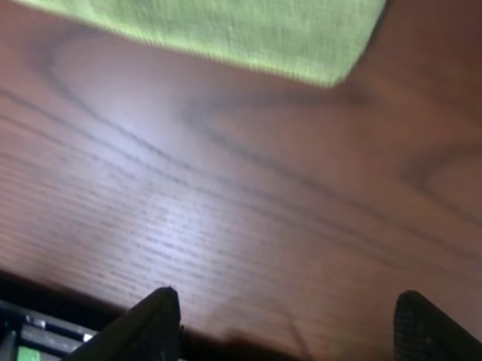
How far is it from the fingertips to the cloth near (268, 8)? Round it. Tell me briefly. It's 18 cm.
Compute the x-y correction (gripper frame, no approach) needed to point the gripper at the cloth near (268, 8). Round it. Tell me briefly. The gripper should go 1 cm left and 6 cm up.
